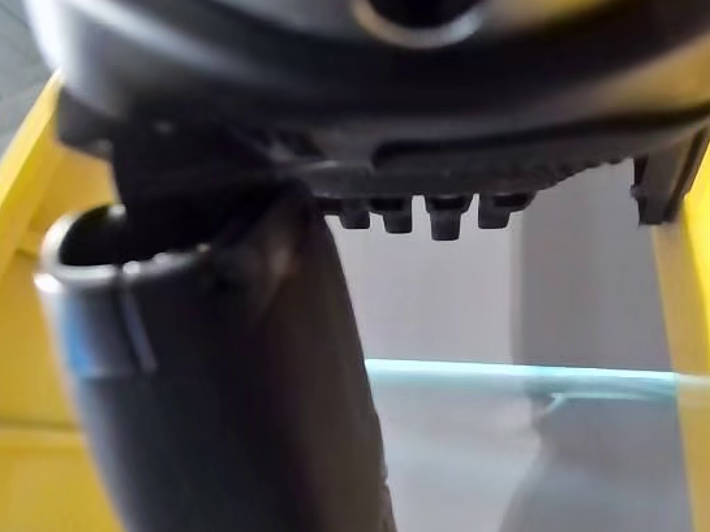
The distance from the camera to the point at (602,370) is 5.0 inches.
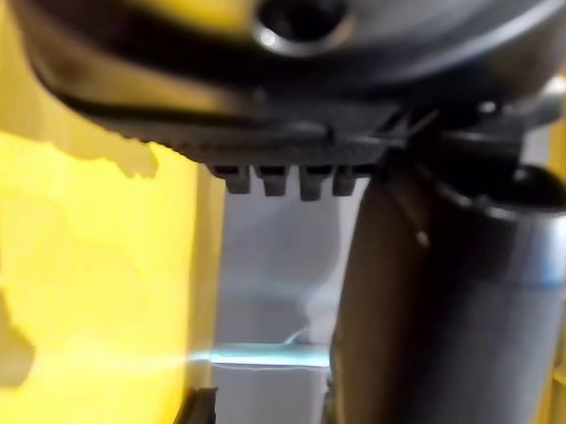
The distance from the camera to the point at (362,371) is 2.5 inches.
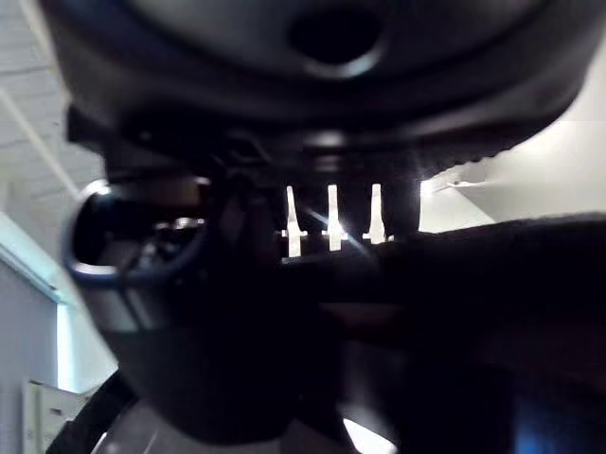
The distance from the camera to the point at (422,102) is 2.1 inches.
